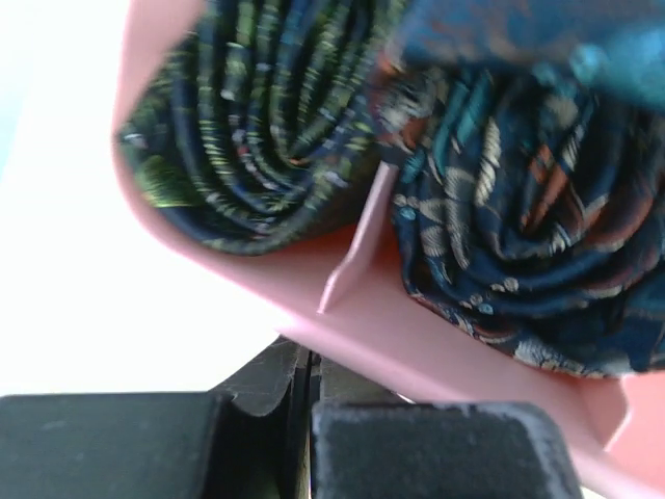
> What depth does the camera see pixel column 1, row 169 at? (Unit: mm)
Approximately 227 mm
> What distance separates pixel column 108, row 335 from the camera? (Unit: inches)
Approximately 8.8 in
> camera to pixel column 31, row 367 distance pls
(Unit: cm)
Approximately 25.0 cm
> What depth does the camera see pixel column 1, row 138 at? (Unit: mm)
Approximately 220 mm
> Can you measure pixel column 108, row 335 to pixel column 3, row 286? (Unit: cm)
Approximately 8.5 cm
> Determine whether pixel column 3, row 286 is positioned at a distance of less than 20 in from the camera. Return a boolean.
True
